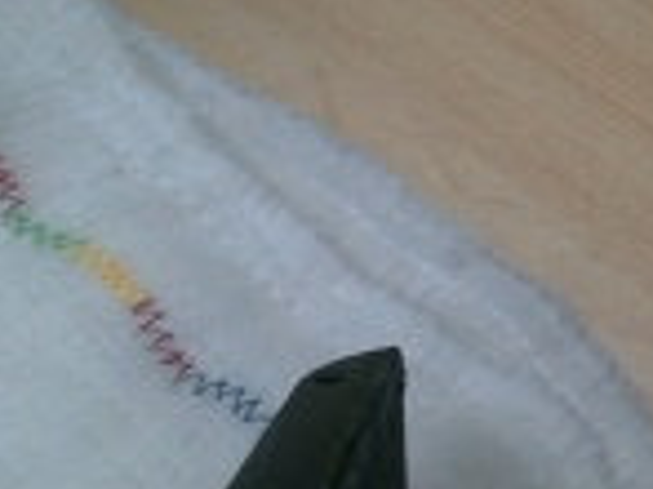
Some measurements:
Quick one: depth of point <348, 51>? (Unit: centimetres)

17.1 cm

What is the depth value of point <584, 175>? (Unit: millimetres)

152 mm

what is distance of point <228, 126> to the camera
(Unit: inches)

6.1 in

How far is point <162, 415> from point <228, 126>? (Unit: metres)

0.054 m

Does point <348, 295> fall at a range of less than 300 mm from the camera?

Yep

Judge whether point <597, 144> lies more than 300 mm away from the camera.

Nope

